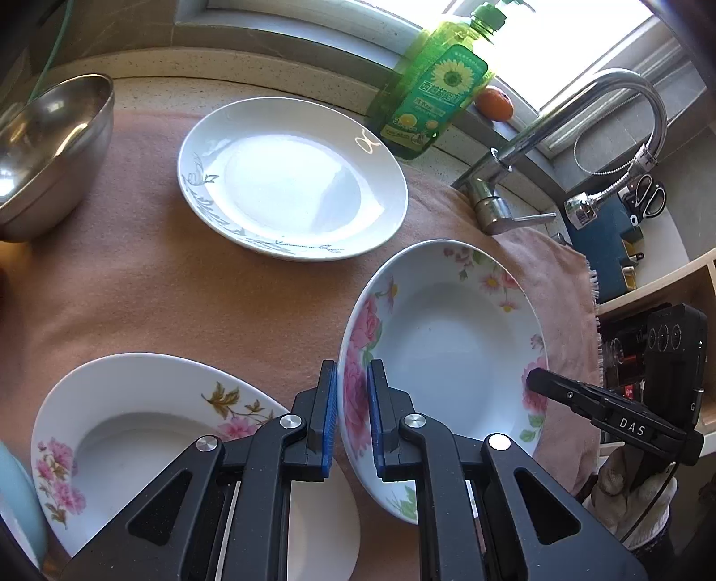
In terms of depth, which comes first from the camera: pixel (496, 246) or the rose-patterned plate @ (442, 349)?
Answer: rose-patterned plate @ (442, 349)
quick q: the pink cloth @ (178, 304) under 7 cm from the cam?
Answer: no
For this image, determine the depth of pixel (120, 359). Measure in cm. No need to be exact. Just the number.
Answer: 10
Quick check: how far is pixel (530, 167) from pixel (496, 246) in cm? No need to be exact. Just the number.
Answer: 30
